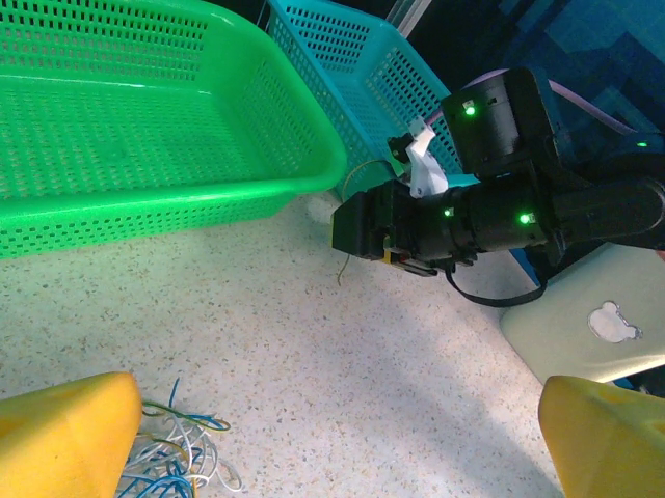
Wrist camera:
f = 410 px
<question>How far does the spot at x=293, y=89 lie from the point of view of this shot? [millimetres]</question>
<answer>The depth is 432 millimetres.</answer>
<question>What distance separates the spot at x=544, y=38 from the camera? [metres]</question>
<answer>0.602 metres, roughly.</answer>
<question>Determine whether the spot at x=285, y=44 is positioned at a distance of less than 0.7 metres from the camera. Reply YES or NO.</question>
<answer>YES</answer>
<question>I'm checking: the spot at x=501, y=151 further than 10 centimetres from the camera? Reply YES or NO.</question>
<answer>YES</answer>
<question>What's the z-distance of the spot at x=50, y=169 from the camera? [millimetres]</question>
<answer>That's 342 millimetres.</answer>
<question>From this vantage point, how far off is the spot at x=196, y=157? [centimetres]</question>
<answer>Approximately 43.3 centimetres.</answer>
